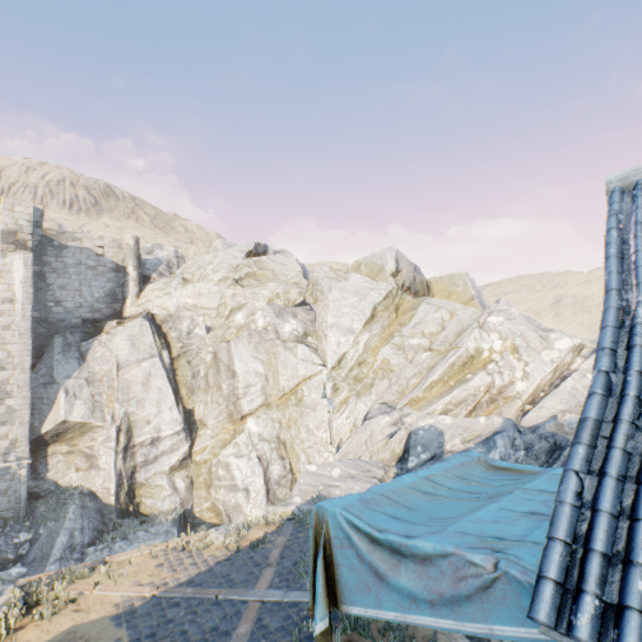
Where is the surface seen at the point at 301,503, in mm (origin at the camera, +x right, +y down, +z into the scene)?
(-598, 5725, 12803)

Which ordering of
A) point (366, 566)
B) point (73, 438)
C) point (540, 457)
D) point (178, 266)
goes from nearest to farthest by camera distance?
point (366, 566), point (540, 457), point (73, 438), point (178, 266)

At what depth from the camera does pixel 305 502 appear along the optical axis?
42.9ft

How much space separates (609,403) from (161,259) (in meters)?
34.7

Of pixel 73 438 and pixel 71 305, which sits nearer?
pixel 73 438

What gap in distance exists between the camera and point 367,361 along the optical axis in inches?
957

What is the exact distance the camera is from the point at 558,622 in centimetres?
198

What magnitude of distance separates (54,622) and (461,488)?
27.6 ft

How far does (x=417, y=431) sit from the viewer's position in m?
17.0

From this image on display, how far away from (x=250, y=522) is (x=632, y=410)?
11752mm

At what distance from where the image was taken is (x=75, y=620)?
26.7 ft

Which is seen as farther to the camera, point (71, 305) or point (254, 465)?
point (71, 305)

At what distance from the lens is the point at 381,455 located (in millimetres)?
17589

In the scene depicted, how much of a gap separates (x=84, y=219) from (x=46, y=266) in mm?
62928

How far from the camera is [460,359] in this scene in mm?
18835

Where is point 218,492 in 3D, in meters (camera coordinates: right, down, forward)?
(-5.73, 9.65, 23.19)

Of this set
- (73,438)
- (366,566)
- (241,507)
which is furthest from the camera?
(73,438)

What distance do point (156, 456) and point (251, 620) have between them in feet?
63.3

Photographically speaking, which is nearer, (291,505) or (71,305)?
(291,505)

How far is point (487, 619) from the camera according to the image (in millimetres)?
3202

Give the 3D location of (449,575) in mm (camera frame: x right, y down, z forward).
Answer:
(1109, 2195, 3490)

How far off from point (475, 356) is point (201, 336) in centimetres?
1891

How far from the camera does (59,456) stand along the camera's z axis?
2463cm
